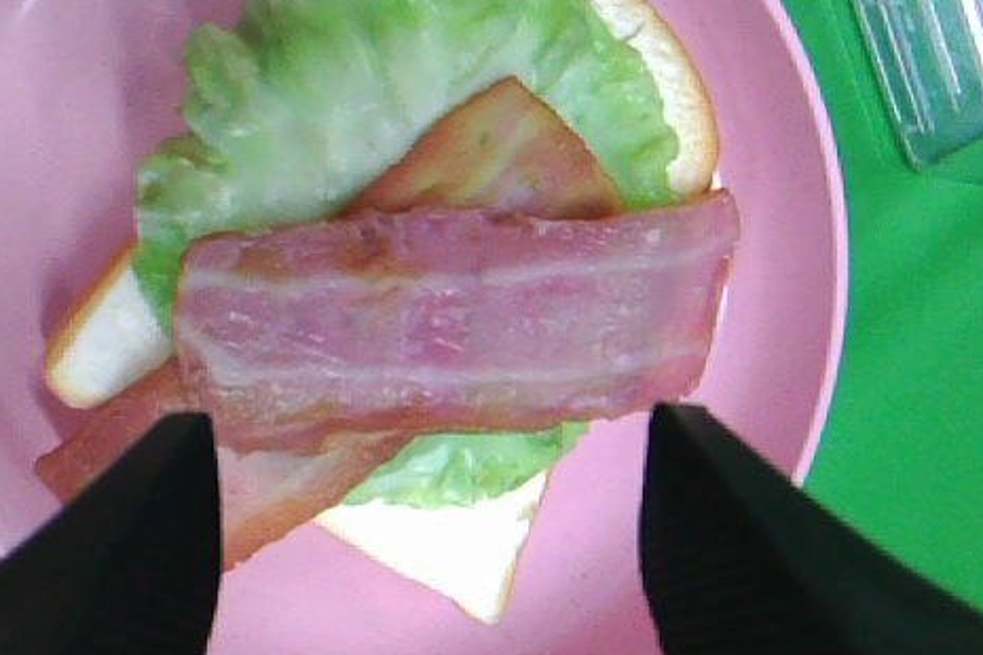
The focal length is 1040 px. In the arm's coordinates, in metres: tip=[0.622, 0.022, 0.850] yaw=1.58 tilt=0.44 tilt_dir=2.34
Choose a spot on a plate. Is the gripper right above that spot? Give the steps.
Plate: pixel (15, 75)
Where the gripper would land: (282, 350)
Error right in the picture ≈ -0.047 m
Error up in the picture ≈ 0.049 m
Picture right, in the arm's axes = (cos(yaw), sin(yaw)) = (cos(1.58), sin(1.58)) = (-0.009, 1.000)
Picture up, in the arm's axes = (-sin(yaw), cos(yaw)) = (-1.000, -0.009)
Move = error right * picture right + error up * picture up = -0.047 * (-0.009, 1.000) + 0.049 * (-1.000, -0.009) = (-0.049, -0.047) m
Goal = tip + move = (0.622, 0.022) + (-0.049, -0.047) = (0.573, -0.025) m
Length of the move = sqrt((-0.049)^2 + (-0.047)^2) = 0.068 m
Lined up (within 0.02 m)? 0.068 >= 0.02, so no
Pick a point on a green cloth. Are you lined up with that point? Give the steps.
Green cloth: pixel (965, 451)
Where the gripper would land: (282, 350)
Error right in the picture ≈ 0.201 m
Error up in the picture ≈ -0.044 m
Picture right, in the arm's axes = (cos(yaw), sin(yaw)) = (cos(1.58), sin(1.58)) = (-0.009, 1.000)
Picture up, in the arm's axes = (-sin(yaw), cos(yaw)) = (-1.000, -0.009)
Move = error right * picture right + error up * picture up = 0.201 * (-0.009, 1.000) + (-0.044) * (-1.000, -0.009) = (0.042, 0.201) m
Goal = tip + move = (0.622, 0.022) + (0.042, 0.201) = (0.664, 0.223) m
Length of the move = sqrt(0.042^2 + 0.201^2) = 0.205 m
Lined up (within 0.02 m)? 0.205 >= 0.02, so no
